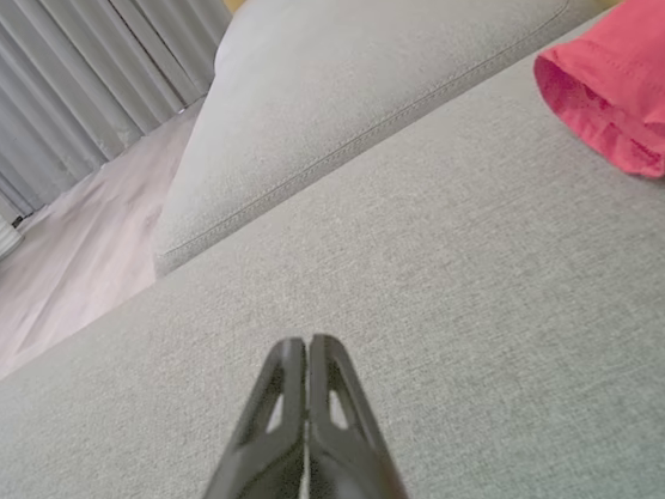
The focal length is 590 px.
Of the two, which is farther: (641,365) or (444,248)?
(444,248)

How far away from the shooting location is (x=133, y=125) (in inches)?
146.49

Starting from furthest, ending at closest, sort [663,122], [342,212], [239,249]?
1. [239,249]
2. [342,212]
3. [663,122]

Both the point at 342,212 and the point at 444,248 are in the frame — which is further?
the point at 342,212

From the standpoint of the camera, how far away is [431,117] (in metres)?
0.434

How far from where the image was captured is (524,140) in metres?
0.309

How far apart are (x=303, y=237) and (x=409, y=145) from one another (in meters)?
0.098

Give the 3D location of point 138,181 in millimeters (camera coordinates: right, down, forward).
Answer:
(-912, -318, 2759)

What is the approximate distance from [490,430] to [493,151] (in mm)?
176

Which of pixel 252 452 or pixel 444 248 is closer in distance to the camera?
pixel 252 452

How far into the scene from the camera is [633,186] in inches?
9.35

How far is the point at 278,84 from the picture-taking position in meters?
0.810

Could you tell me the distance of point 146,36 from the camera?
351.2cm

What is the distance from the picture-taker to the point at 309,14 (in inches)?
44.37

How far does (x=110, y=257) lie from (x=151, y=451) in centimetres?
188.4

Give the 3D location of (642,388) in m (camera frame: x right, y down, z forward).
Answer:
(0.089, 0.040, 0.170)

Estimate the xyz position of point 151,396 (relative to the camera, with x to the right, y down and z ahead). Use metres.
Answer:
(-0.095, 0.077, 0.298)

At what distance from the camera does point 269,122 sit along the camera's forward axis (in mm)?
705

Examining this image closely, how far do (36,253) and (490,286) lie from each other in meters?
2.946

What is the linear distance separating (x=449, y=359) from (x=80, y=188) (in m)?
3.650

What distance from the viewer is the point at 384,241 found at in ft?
0.979

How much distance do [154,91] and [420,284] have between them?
370.5cm

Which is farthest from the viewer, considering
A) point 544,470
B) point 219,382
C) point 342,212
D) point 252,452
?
point 342,212
